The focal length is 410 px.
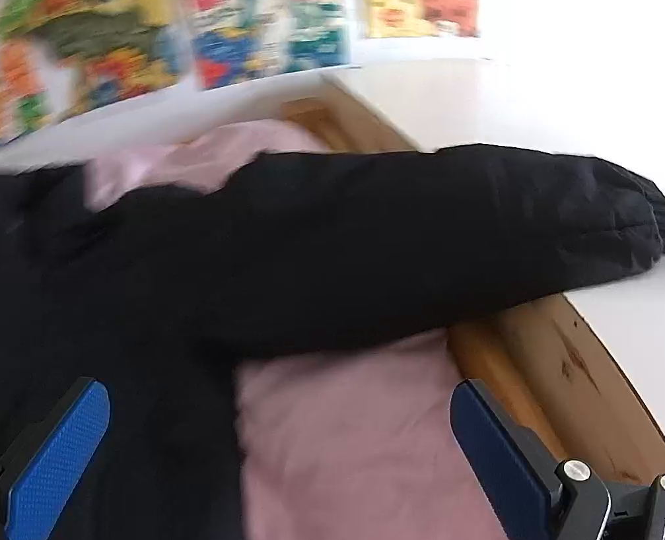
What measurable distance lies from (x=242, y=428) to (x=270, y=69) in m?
0.575

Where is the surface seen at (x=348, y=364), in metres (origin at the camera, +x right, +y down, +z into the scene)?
(0.013, 0.074, 0.315)

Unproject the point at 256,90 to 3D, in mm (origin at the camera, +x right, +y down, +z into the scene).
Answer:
(-125, -309, 652)

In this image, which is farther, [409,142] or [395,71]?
[395,71]

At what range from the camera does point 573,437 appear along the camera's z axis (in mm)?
232

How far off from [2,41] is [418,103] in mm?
656

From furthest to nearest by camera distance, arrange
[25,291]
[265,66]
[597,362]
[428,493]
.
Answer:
[265,66] > [25,291] > [428,493] > [597,362]

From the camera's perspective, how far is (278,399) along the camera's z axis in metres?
0.305

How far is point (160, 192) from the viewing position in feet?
1.435

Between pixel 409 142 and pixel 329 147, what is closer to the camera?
pixel 409 142

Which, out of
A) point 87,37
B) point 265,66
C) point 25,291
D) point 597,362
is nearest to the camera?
point 597,362

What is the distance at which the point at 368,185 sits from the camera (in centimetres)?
34.5

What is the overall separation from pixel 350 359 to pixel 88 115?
0.597m

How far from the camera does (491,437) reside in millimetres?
88

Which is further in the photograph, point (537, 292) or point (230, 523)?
point (537, 292)

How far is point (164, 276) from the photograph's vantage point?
36.9 centimetres

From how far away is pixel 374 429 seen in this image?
279 mm

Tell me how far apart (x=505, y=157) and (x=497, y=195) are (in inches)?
1.85

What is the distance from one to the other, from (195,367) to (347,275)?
5.72 inches

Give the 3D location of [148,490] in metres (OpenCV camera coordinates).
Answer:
(-0.122, 0.155, 0.235)

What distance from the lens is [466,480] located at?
0.811 feet

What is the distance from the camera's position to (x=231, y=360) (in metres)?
0.332

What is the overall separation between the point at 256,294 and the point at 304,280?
41 millimetres
